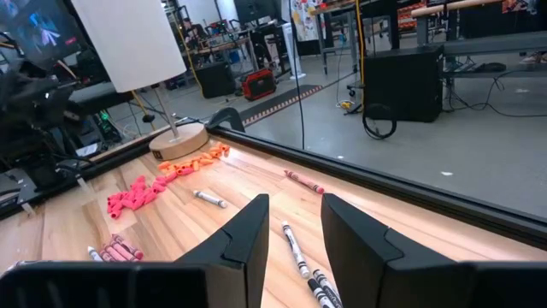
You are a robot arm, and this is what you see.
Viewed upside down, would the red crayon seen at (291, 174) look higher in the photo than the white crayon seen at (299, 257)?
no
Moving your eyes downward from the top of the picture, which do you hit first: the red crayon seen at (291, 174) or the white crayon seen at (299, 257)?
the red crayon
